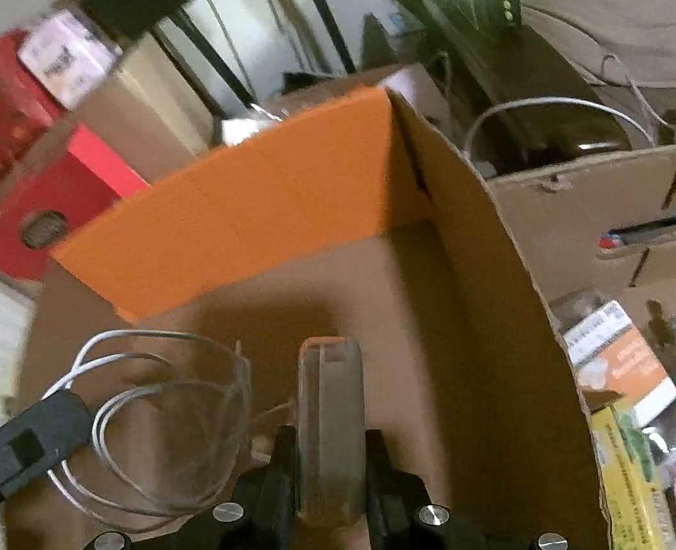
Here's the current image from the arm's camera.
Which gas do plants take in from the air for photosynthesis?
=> Carbon dioxide
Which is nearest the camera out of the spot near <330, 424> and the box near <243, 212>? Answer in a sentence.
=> Comparing how far the spot near <330, 424> and the box near <243, 212> are from the camera, the nearer is the spot near <330, 424>.
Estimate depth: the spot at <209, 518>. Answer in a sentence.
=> The spot at <209, 518> is at a depth of 2.7 inches.
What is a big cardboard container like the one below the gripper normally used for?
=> It is normally used for storing or shipping things.
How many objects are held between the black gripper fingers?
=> Just one
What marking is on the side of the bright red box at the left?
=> It has a dark round emblem on it.
